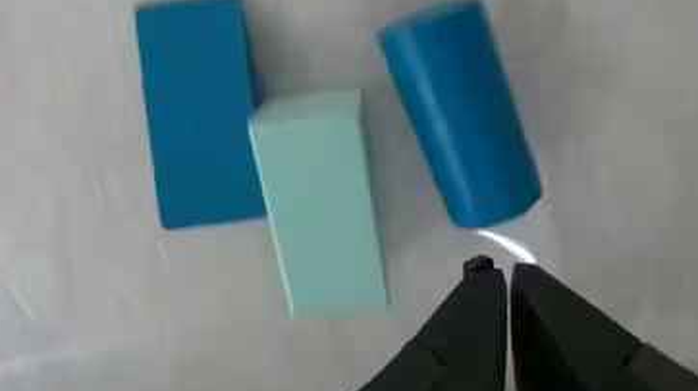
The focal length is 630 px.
Measure the straight-line distance from point <459, 172> to point <573, 0>. Measure in m. Leave out the unit.
0.066

Measure the straight-line distance from the mint bar at <321, 203> to the blue cylinder at <461, 112>. Measure in m. Leave out the unit.
0.044

Measure the straight-line distance from point <440, 272> to the blue bar at <197, 110>. Measure in m. Leave out the unit.
0.097

Measure the straight-line distance from point <407, 249> to point <612, 370>. Measure in m. Leave out the unit.
0.151

Measure the straight-line distance from point <47, 390> to point <598, 97>. Measure in m. Leave out the unit.
0.218

